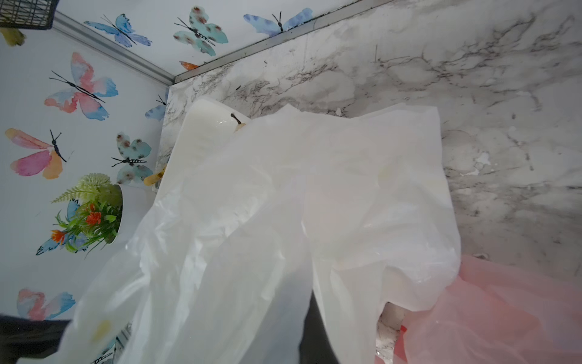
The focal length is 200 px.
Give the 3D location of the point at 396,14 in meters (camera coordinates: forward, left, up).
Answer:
(0.283, -0.145, 0.216)

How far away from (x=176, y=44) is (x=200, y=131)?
256mm

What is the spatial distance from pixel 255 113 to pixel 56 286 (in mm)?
660

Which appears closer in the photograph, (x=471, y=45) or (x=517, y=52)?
(x=517, y=52)

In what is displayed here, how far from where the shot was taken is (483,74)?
0.222 m

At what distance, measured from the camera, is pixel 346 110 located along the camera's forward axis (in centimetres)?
30.5

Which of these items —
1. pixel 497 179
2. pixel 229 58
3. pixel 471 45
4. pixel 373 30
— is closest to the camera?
pixel 497 179

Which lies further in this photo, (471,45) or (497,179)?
(471,45)

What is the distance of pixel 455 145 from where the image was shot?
0.745 feet

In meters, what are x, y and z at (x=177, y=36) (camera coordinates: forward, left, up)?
(0.493, 0.279, 0.326)

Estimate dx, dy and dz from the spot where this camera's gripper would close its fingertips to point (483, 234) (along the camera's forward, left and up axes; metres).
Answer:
(0.111, -0.192, 0.000)

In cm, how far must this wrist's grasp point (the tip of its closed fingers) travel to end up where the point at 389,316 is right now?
20.9

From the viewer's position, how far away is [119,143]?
0.604m

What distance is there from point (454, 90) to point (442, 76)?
0.074 feet

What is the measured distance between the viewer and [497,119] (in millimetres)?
211

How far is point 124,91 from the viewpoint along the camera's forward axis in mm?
599

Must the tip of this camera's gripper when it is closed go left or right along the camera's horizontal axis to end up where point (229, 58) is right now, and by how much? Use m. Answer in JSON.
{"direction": "left", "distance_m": 0.157}

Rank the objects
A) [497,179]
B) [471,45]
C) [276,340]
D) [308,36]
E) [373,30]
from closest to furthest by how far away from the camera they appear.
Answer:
[276,340], [497,179], [471,45], [373,30], [308,36]

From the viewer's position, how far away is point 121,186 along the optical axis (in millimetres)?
454

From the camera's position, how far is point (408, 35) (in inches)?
10.63

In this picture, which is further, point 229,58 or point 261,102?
point 229,58

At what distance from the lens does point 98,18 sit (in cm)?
47.2

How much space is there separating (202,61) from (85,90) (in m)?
0.310

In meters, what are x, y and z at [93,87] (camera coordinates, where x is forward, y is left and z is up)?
(0.546, 0.537, 0.234)

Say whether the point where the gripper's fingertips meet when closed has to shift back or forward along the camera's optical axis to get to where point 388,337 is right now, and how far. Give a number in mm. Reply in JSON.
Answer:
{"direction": "forward", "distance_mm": 143}

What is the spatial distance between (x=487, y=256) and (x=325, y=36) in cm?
35.7

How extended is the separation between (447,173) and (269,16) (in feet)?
1.323
